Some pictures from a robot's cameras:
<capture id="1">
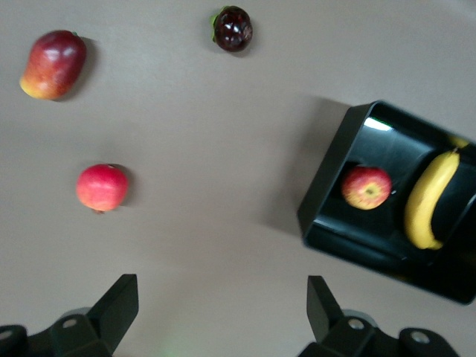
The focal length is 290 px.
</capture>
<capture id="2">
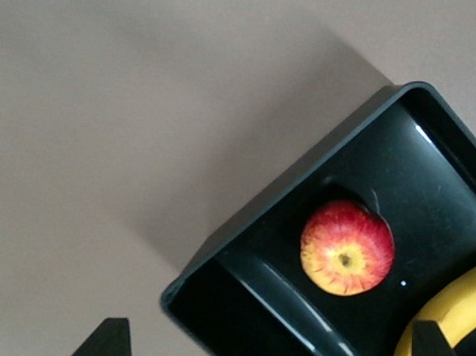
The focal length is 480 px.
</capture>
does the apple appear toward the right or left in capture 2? Right
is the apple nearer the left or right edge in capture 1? Right
